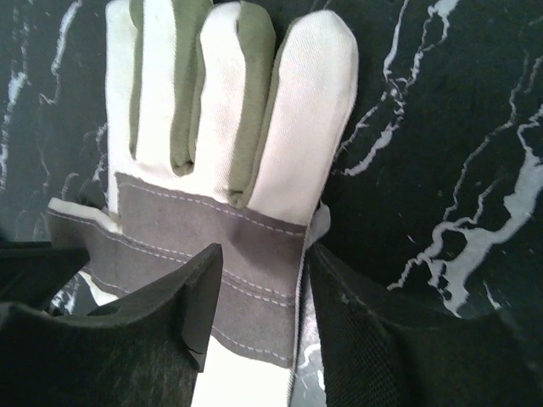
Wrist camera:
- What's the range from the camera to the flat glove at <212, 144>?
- 16.8 cm
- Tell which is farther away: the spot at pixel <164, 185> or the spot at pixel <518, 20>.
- the spot at pixel <164, 185>
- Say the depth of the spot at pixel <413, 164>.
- 12.8 cm
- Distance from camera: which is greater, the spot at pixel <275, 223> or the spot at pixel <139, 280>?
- the spot at pixel <139, 280>
